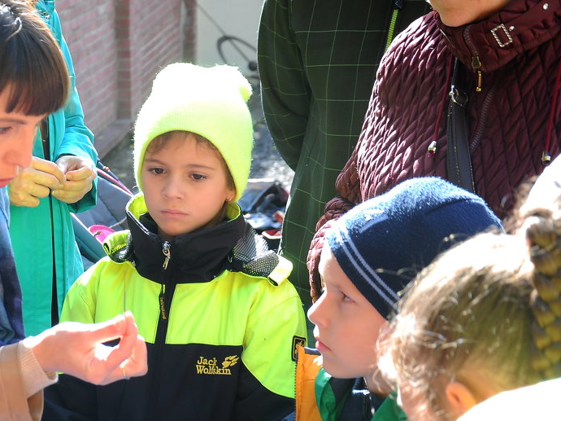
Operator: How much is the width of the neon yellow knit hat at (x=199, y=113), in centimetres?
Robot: Maybe 20.1 centimetres.
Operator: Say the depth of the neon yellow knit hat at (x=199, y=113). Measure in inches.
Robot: Close to 98.7 inches.
